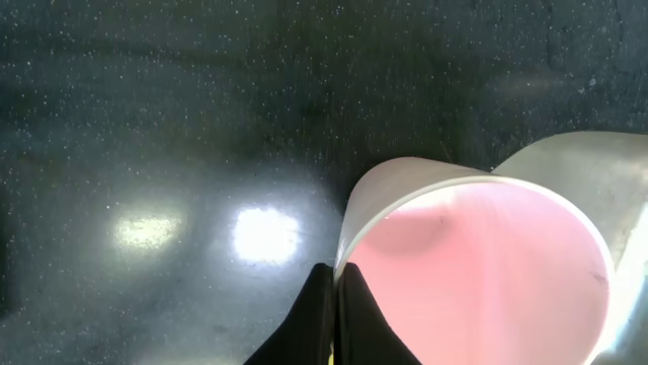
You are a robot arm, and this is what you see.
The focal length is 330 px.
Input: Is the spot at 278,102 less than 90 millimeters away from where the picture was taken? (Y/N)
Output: N
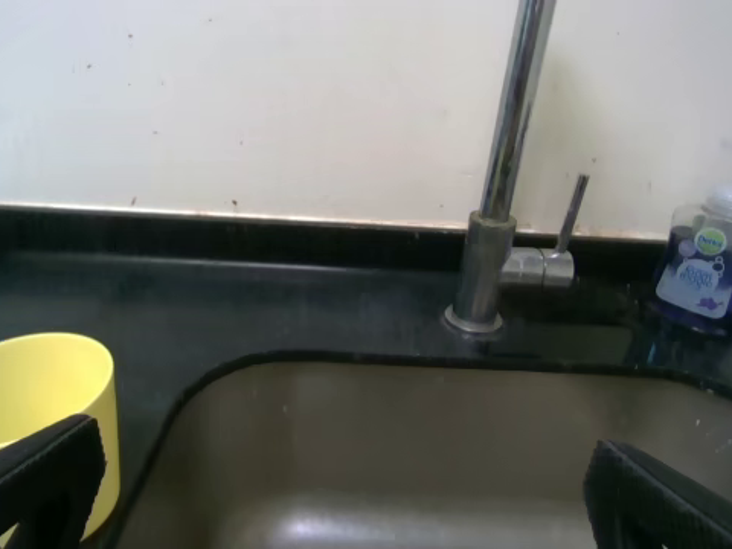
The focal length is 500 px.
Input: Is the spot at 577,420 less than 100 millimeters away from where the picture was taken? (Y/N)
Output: N
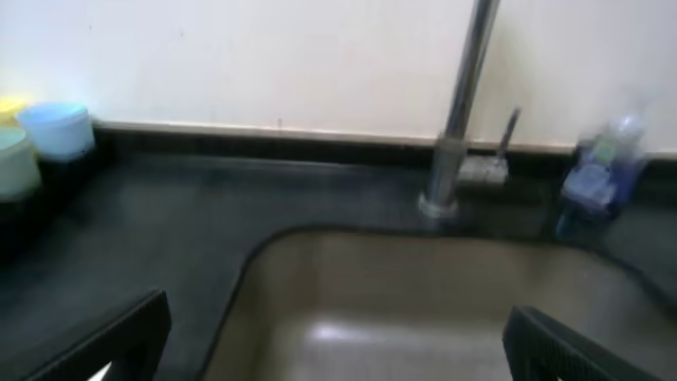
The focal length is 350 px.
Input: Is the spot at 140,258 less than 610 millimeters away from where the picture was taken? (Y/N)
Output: Y
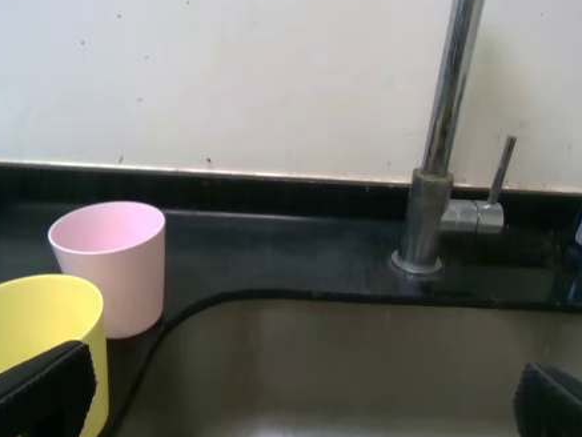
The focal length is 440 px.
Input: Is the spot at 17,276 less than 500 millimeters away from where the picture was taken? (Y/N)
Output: Y
